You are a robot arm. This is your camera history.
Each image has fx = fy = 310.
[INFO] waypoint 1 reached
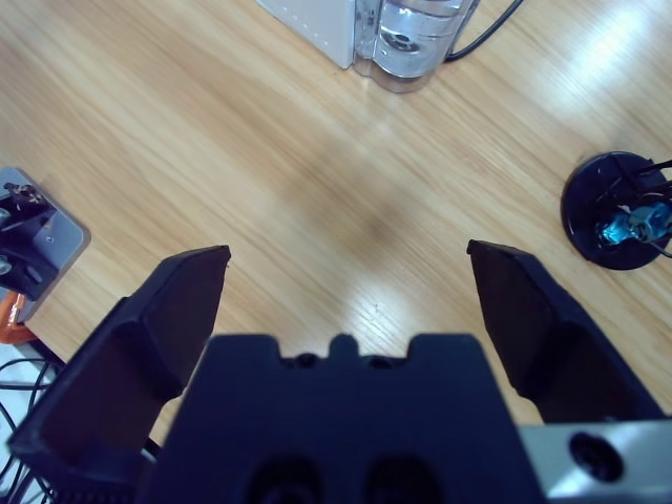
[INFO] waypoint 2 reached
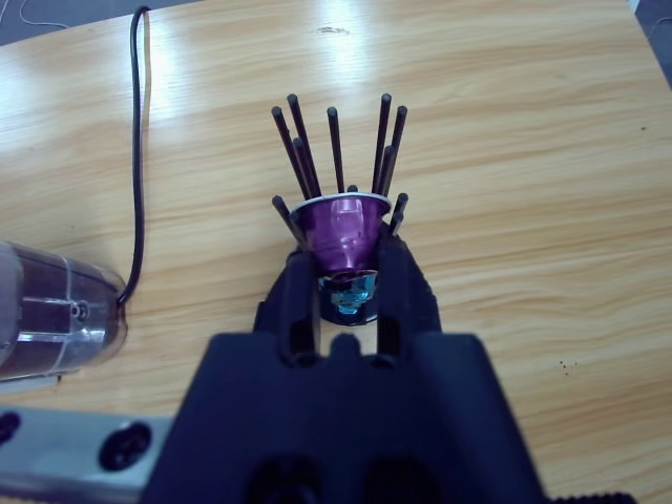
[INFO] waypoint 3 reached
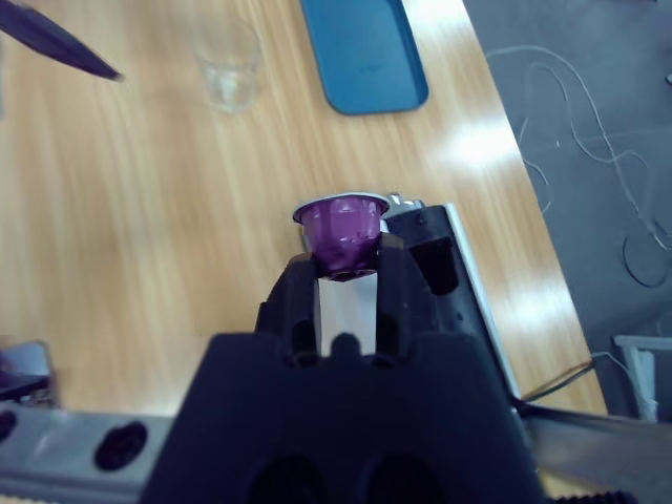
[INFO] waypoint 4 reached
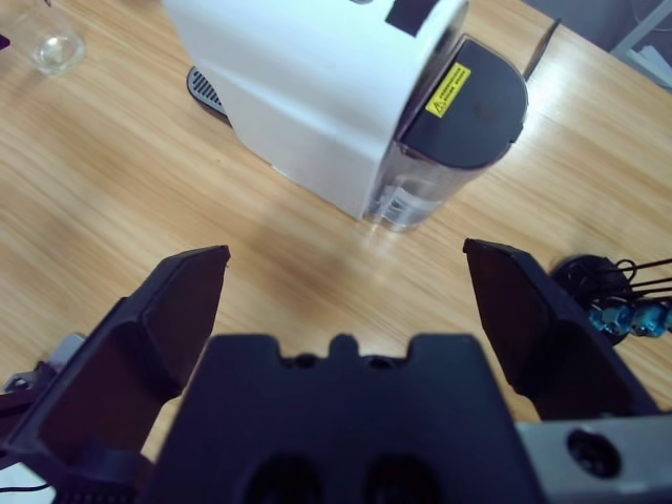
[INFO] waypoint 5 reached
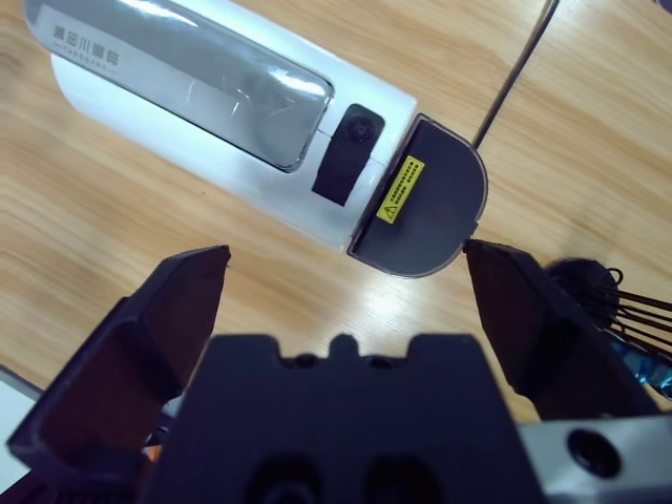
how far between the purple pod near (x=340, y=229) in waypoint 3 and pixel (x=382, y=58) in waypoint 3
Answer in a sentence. Pixel (x=382, y=58) in waypoint 3 lies at a distance from the purple pod near (x=340, y=229) in waypoint 3 of about 0.489 m.
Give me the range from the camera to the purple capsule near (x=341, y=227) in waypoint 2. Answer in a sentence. The range from the camera to the purple capsule near (x=341, y=227) in waypoint 2 is 0.115 m.
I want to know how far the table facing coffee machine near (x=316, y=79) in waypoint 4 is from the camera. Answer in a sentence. The depth of the table facing coffee machine near (x=316, y=79) in waypoint 4 is 0.199 m.
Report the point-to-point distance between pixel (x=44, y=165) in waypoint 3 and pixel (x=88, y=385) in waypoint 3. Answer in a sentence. Measured in 3D, the distance from pixel (x=44, y=165) in waypoint 3 to pixel (x=88, y=385) in waypoint 3 is 0.249 m.
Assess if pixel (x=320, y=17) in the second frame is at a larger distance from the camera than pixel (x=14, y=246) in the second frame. Yes
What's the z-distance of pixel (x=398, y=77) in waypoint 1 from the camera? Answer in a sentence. From where the picture was taken, pixel (x=398, y=77) in waypoint 1 is about 0.272 m away.
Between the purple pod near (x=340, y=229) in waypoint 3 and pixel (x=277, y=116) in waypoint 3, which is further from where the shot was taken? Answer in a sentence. Ranking pixel (x=277, y=116) in waypoint 3 and the purple pod near (x=340, y=229) in waypoint 3 by depth, the farther comes out as pixel (x=277, y=116) in waypoint 3.
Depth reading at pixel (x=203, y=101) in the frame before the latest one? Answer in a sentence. Pixel (x=203, y=101) in the frame before the latest one appears at a camera distance of 0.362 m.
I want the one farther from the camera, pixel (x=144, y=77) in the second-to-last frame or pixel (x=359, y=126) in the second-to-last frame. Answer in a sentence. Of pixel (x=144, y=77) in the second-to-last frame and pixel (x=359, y=126) in the second-to-last frame, the camera is farther from pixel (x=144, y=77) in the second-to-last frame.
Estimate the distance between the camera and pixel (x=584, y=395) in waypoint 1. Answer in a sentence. The photo places pixel (x=584, y=395) in waypoint 1 at a depth of 0.070 m.
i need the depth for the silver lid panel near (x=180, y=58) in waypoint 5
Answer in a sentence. In camera coordinates, the silver lid panel near (x=180, y=58) in waypoint 5 has a depth of 0.154 m.
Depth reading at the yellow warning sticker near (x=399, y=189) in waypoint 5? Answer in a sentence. The z-distance from the camera to the yellow warning sticker near (x=399, y=189) in waypoint 5 is 0.211 m.
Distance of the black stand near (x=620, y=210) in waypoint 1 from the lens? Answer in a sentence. The black stand near (x=620, y=210) in waypoint 1 is at a depth of 0.258 m.
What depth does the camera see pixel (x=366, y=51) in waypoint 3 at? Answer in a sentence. Measured from the camera, pixel (x=366, y=51) in waypoint 3 is 0.480 m away.
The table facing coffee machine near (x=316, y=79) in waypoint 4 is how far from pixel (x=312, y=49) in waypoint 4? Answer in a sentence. Between pixel (x=312, y=49) in waypoint 4 and the table facing coffee machine near (x=316, y=79) in waypoint 4, the distance is 0.017 m.
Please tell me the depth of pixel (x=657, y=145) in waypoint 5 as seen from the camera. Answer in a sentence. Looking through the camera, pixel (x=657, y=145) in waypoint 5 is about 0.358 m away.
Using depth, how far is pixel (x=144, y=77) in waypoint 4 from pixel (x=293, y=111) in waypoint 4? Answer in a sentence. As the crow flies, pixel (x=144, y=77) in waypoint 4 to pixel (x=293, y=111) in waypoint 4 is 0.283 m.
